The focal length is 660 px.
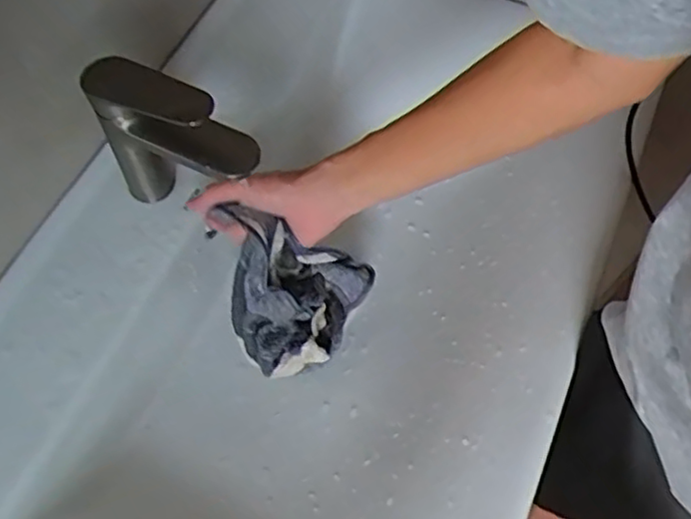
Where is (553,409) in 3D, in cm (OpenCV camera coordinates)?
(17.8, 12.9, 56.9)

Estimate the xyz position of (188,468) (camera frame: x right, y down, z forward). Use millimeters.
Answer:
(-156, 207, 659)

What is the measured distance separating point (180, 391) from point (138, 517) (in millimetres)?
130

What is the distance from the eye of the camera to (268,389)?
0.709 m

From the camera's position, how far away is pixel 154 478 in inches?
25.32

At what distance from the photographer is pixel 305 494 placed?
63.5 centimetres

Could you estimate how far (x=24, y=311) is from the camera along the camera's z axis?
594 mm

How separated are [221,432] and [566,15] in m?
0.509

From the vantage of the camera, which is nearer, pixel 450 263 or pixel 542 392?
pixel 542 392

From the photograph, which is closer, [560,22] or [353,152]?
[560,22]

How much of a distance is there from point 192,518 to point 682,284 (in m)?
0.469

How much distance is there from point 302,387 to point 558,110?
15.37 inches

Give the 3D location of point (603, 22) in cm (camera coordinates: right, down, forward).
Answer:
(14.8, -13.6, 38.0)

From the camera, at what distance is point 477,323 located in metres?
0.650

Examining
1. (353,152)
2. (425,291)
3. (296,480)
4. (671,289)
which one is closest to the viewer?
(671,289)

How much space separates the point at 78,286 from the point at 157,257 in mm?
76

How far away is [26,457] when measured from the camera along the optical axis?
0.566 meters

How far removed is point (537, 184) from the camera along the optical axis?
712mm

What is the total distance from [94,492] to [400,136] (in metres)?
0.426

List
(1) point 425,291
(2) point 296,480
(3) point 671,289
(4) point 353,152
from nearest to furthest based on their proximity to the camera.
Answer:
(3) point 671,289 < (4) point 353,152 < (2) point 296,480 < (1) point 425,291

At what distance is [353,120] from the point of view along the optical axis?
0.811 metres

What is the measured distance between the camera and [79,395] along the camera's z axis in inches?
22.86

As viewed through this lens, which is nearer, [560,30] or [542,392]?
[560,30]
